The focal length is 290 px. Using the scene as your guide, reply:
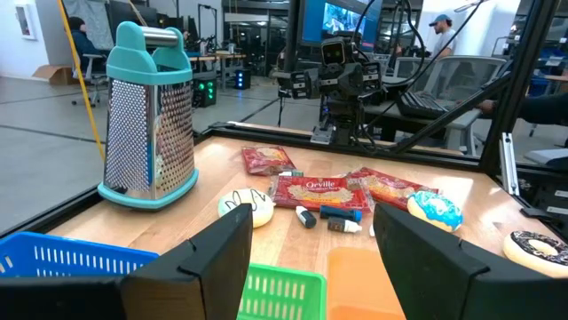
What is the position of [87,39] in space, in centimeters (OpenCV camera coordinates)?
(-302.5, -187.4, 432.2)

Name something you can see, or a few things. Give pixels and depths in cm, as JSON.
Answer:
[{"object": "red snack packet", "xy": [320, 190], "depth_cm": 51.6}, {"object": "teal-framed grater", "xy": [148, 116], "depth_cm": 38.3}]

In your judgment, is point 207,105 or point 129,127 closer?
point 129,127

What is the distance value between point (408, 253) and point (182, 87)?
0.418 m

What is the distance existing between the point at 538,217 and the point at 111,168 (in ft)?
2.361

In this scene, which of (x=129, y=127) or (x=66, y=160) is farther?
(x=66, y=160)

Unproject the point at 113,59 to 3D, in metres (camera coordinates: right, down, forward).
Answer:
(-0.221, -0.132, 0.363)

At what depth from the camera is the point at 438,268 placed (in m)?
0.068

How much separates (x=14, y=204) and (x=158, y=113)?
2240 mm

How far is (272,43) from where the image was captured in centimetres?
537.3

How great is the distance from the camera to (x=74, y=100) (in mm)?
4606

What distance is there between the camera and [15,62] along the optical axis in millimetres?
4899

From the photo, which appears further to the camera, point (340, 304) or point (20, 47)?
point (20, 47)

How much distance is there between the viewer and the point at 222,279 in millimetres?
71

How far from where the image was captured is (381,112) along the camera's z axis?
40.65 inches

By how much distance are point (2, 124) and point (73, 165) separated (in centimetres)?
172.6

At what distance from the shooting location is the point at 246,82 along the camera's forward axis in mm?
5624

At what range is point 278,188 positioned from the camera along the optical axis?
0.520 meters
